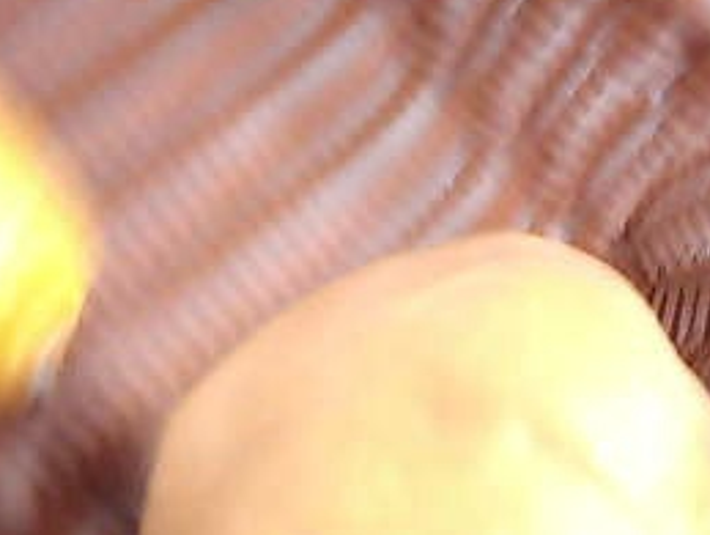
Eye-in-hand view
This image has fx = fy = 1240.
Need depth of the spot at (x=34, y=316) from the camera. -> 23.8 centimetres.
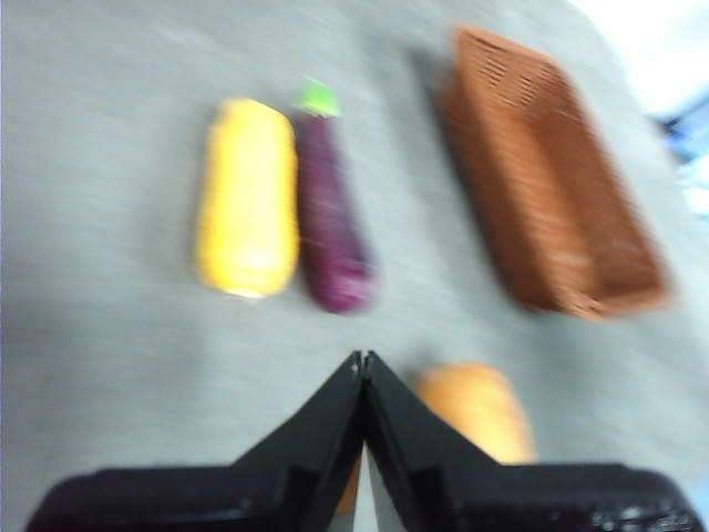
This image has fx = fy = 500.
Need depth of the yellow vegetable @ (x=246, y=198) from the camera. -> 26.0 centimetres.
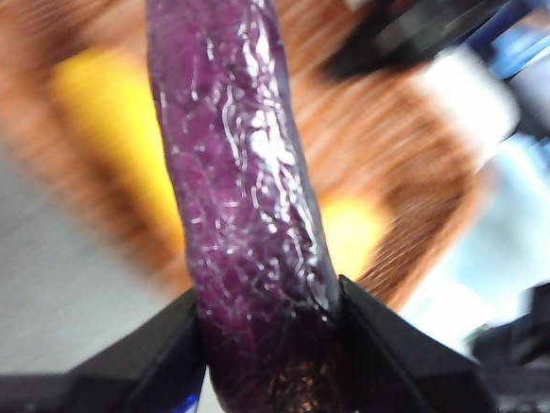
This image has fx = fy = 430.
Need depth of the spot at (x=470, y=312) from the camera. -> 51.9 centimetres.
